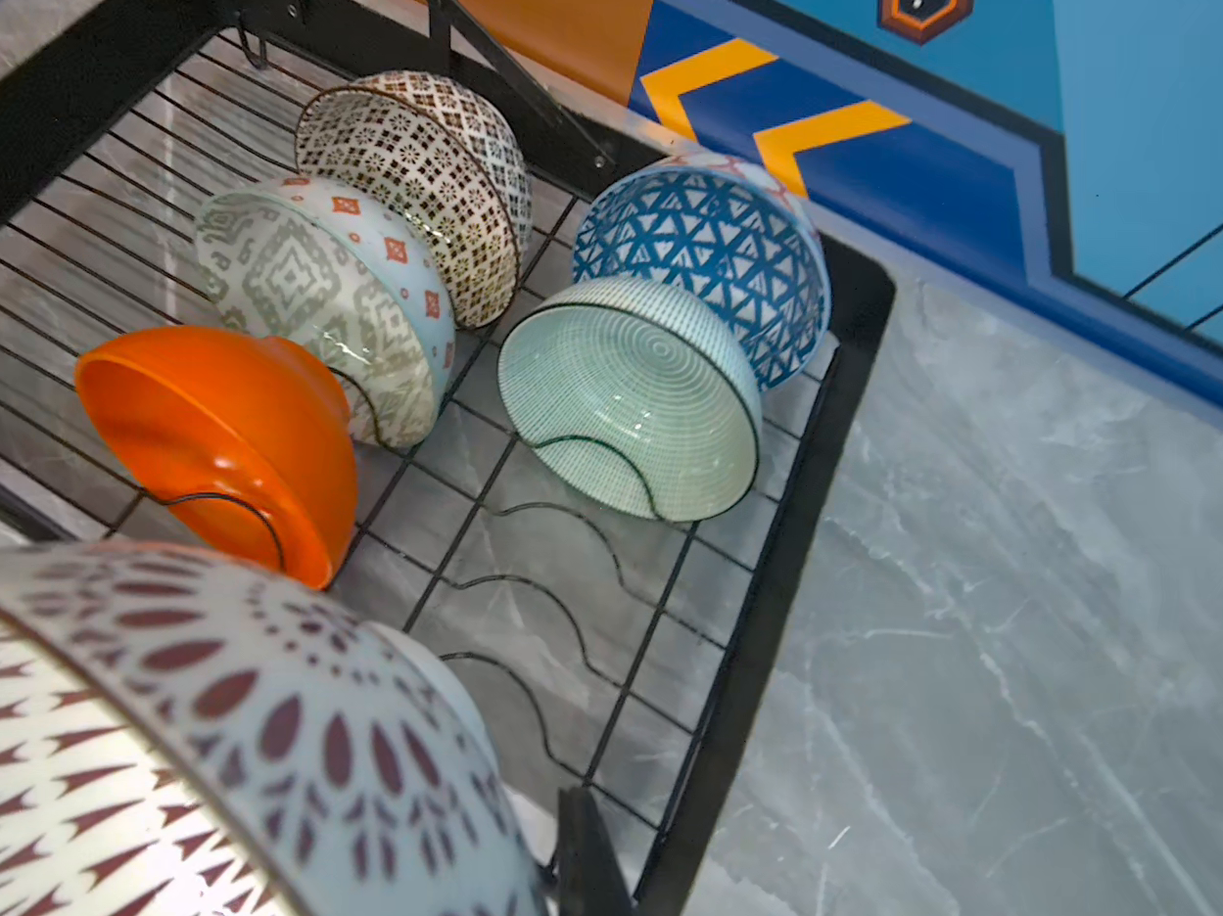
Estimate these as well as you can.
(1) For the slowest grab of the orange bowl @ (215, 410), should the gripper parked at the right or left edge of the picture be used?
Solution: Right
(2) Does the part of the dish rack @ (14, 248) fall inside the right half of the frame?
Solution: No
